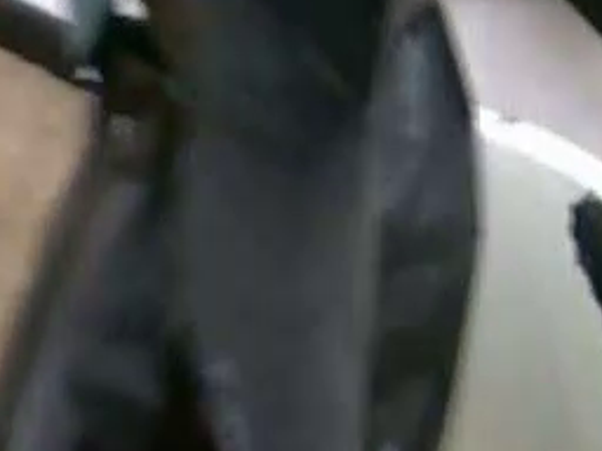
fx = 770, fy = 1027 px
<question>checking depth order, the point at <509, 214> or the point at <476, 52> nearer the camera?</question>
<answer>the point at <509, 214></answer>
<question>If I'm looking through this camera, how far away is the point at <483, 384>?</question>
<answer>approximately 37.0 centimeters</answer>
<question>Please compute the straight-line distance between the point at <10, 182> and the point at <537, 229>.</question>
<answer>approximately 45.2 centimeters</answer>
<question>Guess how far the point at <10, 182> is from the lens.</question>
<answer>approximately 62.7 centimeters</answer>
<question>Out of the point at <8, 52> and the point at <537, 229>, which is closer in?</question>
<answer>the point at <537, 229></answer>
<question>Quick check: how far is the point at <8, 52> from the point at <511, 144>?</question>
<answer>approximately 53.0 centimeters</answer>
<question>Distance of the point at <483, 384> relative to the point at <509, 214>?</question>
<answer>approximately 6.7 centimeters</answer>
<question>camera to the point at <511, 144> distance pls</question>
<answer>approximately 33.1 centimeters</answer>
